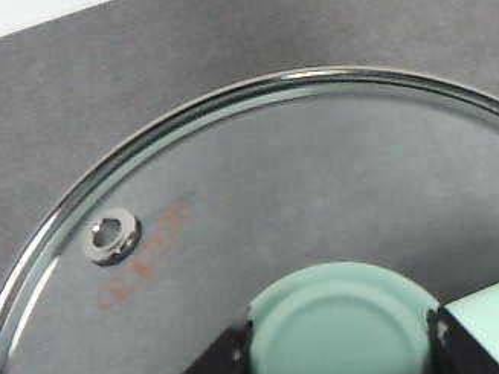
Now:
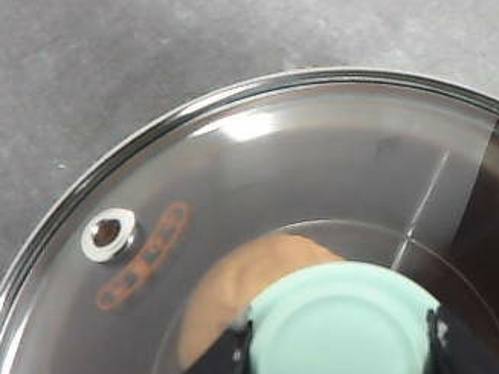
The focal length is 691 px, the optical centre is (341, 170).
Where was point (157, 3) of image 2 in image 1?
out of view
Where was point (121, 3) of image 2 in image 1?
out of view
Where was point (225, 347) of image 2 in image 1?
on the gripper
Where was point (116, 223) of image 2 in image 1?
moved
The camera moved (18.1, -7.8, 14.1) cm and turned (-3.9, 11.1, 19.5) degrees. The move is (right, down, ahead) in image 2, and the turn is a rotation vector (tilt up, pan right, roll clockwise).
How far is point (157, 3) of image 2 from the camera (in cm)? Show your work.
Same point in image 1: out of view, so can't triangulate
Depth ≈ 35.5 cm
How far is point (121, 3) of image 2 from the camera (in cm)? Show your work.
Same point in image 1: out of view, so can't triangulate
Depth ≈ 35.5 cm
